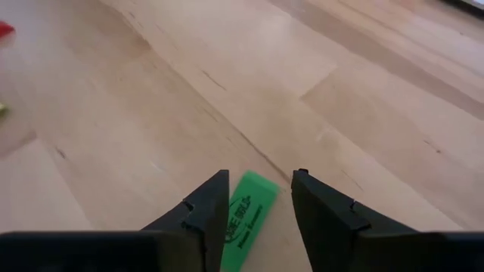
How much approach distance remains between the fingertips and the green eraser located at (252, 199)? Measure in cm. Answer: 1.1
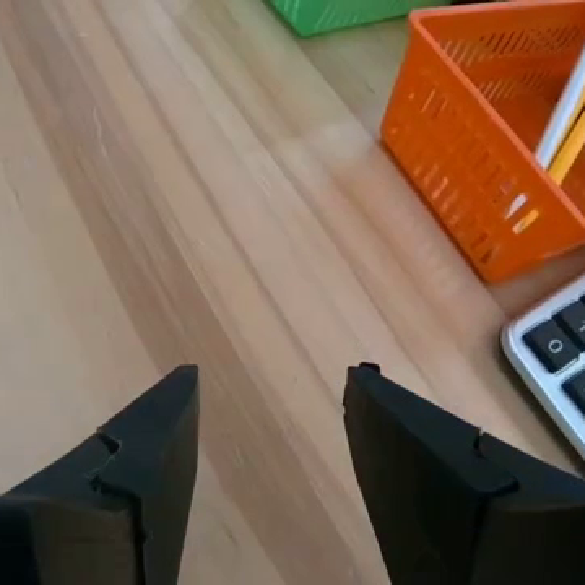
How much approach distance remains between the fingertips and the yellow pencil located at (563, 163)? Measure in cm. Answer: 13.9
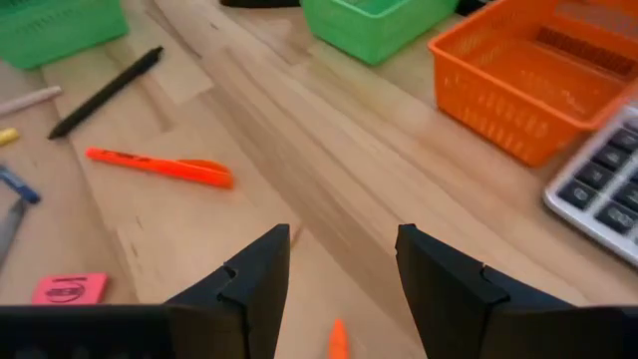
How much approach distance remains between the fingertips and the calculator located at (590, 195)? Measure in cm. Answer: 8.2
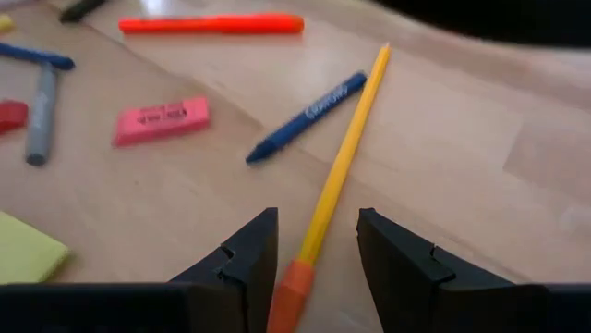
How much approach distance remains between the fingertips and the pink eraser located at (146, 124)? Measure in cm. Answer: 5.4
